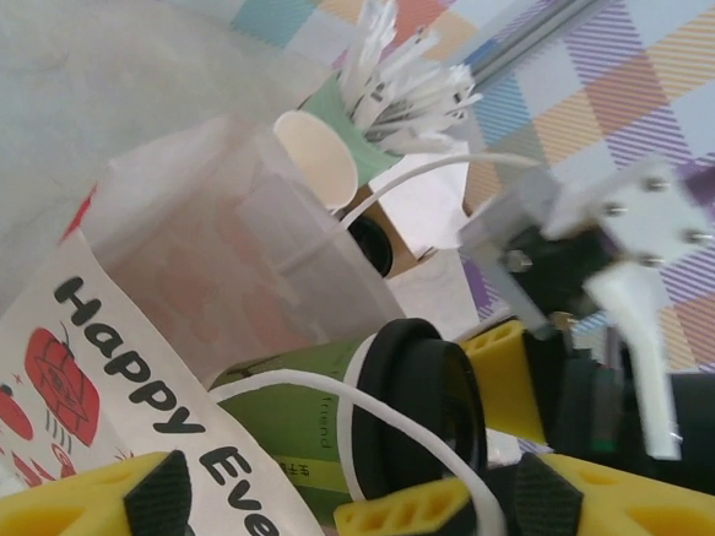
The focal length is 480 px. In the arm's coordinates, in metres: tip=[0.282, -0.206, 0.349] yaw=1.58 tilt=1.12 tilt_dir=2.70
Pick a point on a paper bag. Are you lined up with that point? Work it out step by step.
Paper bag: pixel (80, 385)
Where the gripper would land, going straight down: (5, 531)
Gap right in the image ≈ -0.028 m (as if seen from straight overhead; perspective puts the point's pixel right of the landing spot)
Gap up in the image ≈ 0.039 m
Image right, in the arm's axes = (cos(yaw), sin(yaw)) = (cos(1.58), sin(1.58)) = (-0.009, 1.000)
Image up, in the arm's axes = (-sin(yaw), cos(yaw)) = (-1.000, -0.009)
Move = gap right × image right + gap up × image up = -0.028 × (-0.009, 1.000) + 0.039 × (-1.000, -0.009) = (-0.039, -0.028) m
Target = tip + move = (0.282, -0.206) + (-0.039, -0.028) = (0.243, -0.234) m
Distance to move = √((-0.039)² + (-0.028)²) = 0.048 m
Lined up (within 0.02 m)? 0.048 ≥ 0.02, so no
